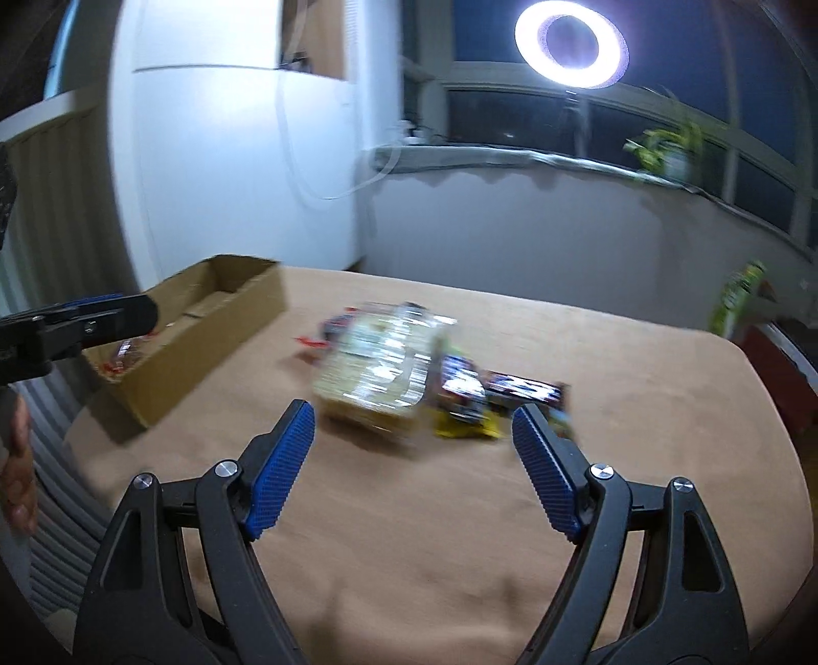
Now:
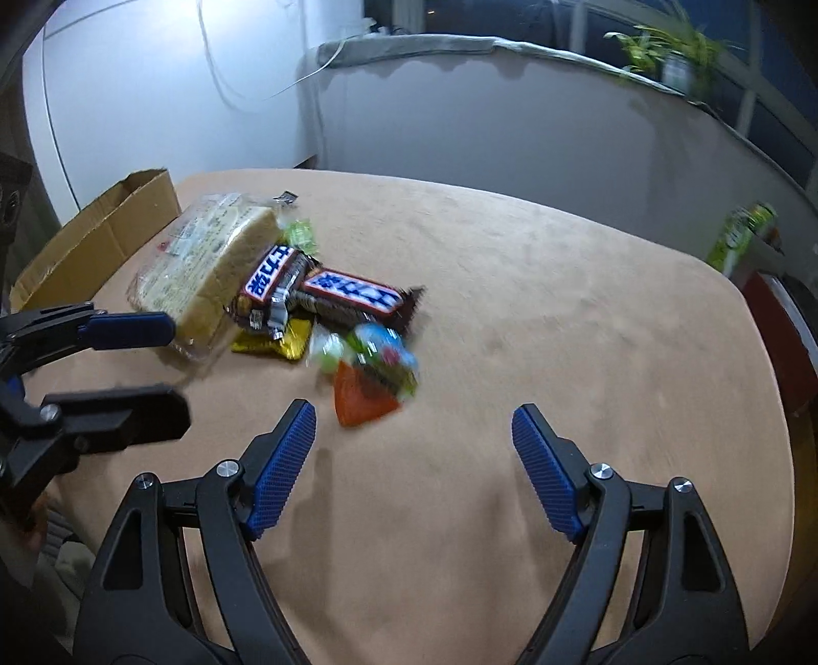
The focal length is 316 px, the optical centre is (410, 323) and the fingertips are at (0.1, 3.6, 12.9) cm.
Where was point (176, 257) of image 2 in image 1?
[372, 359]
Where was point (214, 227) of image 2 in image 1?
[400, 336]
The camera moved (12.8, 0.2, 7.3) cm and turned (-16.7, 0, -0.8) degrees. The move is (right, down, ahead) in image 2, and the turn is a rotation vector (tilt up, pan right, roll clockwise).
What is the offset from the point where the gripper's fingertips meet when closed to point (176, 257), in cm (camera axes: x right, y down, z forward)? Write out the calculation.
Same point in image 1: (372, 359)
Lens distortion: too large to triangulate
Depth ~ 16.6 cm
Right of the camera ~ -15.7 cm
Down from the camera ~ -4.4 cm
Offset = (right, down, depth) - fingertips = (-15.7, -4.4, 16.6) - (0.1, 3.6, 12.9) = (-15.8, -8.0, 3.7) cm
Would closing now pinch that exact spot? no
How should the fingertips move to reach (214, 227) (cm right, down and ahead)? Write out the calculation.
Same point in image 1: (400, 336)
Lens distortion: too large to triangulate
Depth ~ 17.4 cm
Right of the camera ~ -13.0 cm
Down from the camera ~ -6.4 cm
Offset = (right, down, depth) - fingertips = (-13.0, -6.4, 17.4) - (0.1, 3.6, 12.9) = (-13.1, -10.0, 4.5) cm
Would closing now pinch that exact spot? no
